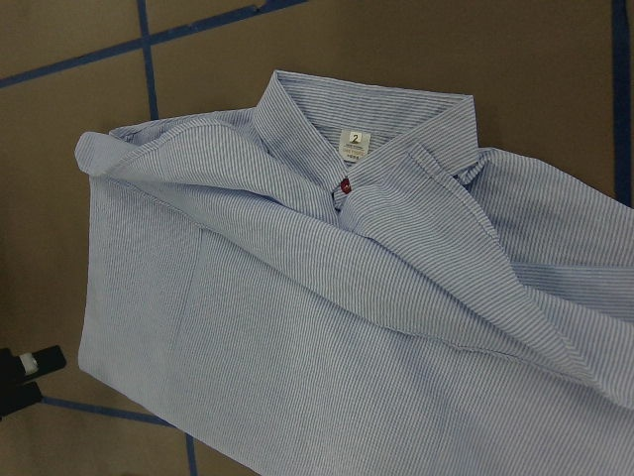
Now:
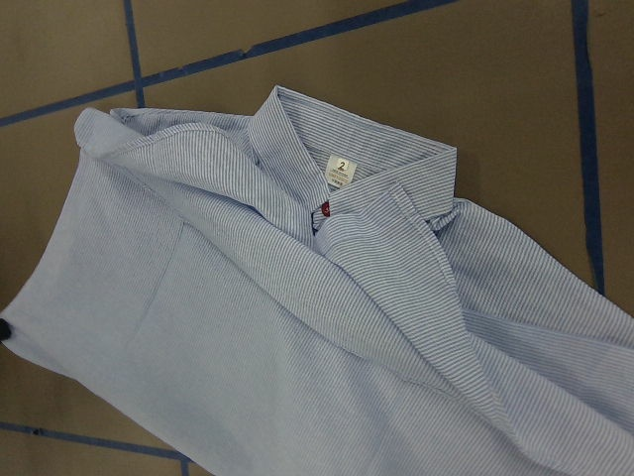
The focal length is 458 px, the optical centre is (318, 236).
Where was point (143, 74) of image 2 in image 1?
[150, 32]
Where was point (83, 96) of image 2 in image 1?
[89, 55]
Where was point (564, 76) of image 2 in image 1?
[598, 32]
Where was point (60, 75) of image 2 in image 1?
[65, 33]
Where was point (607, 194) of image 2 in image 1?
out of view
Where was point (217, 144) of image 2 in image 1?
moved
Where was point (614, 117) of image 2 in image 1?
out of view
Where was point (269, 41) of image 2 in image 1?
out of view
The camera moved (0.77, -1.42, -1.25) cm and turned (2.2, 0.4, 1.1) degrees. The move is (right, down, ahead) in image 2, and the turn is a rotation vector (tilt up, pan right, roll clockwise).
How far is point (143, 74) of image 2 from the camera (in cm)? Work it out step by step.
In image 1: (150, 32)
Lens distortion: small
Corrected for the turn = (150, 32) rotated by (-2.2, -0.4, -1.1) degrees = (145, 55)
Shift in y = 55 - 74 = -19 px
Pixels from centre = 55 - 236 = -181 px
Depth = (focal length × move down - pixels from centre × move ahead) / shift = (458 × (-1.42) - (-181) × (-1.25)) / (-19) = (-650.36 - 226.25) / (-19) = -876.61 / (-19) = 46.1 cm
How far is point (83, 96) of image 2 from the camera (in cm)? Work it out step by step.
In image 1: (89, 55)
Lens distortion: small
Corrected for the turn = (89, 55) rotated by (-2.2, -0.4, -1.1) degrees = (85, 79)
Shift in y = 79 - 96 = -17 px
Pixels from centre = 79 - 236 = -157 px
Depth = (focal length × move down - pixels from centre × move ahead) / shift = (458 × (-1.42) - (-157) × (-1.25)) / (-17) = (-650.36 - 196.25) / (-17) = -846.61 / (-17) = 49.8 cm
